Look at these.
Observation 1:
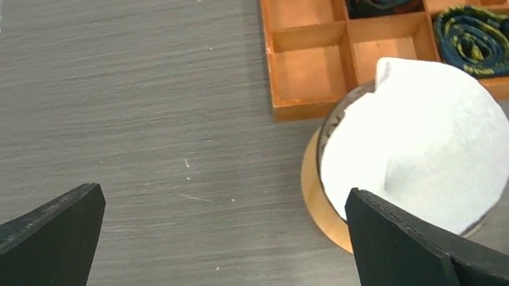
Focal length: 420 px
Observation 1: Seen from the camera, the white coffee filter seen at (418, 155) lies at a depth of 0.24 m.
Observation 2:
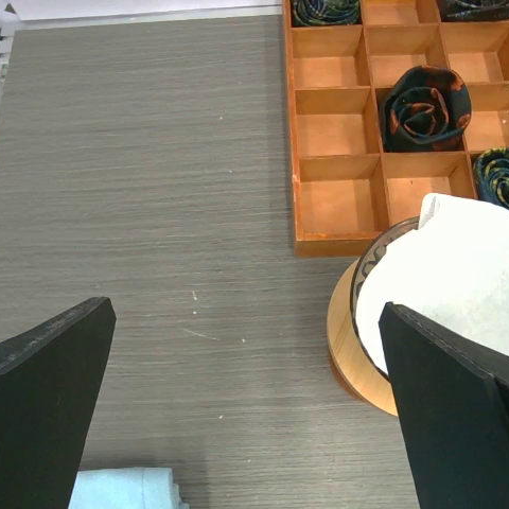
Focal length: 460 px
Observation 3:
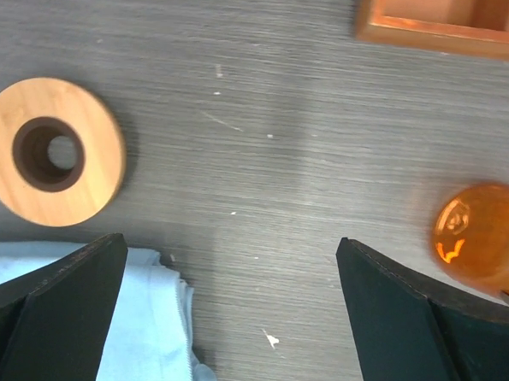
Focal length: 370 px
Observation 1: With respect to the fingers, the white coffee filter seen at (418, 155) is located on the right.
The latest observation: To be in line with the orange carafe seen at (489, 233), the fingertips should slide 0.18 m to the right.
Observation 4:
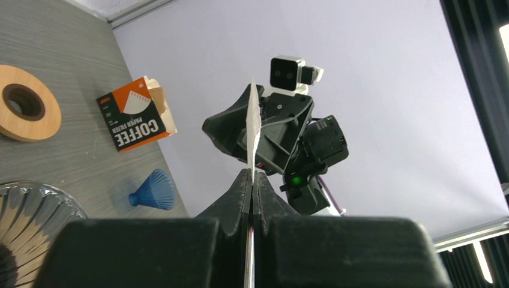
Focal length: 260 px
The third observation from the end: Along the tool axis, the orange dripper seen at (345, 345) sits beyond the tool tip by 0.06 m.
